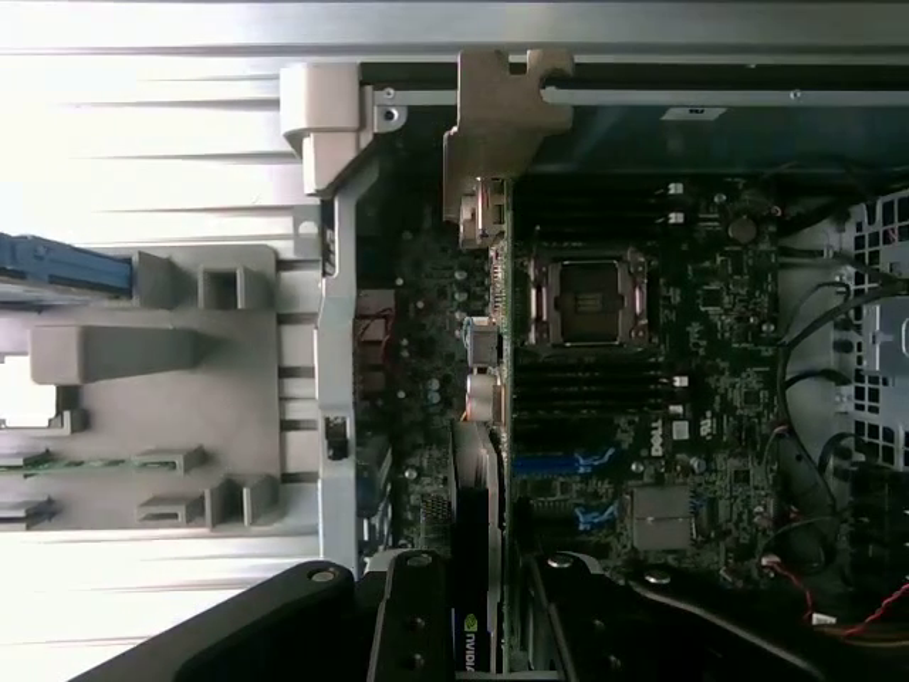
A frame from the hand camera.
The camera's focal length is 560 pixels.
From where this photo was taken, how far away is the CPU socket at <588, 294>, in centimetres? 40.2 cm
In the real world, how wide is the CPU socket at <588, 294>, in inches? 3.3 in
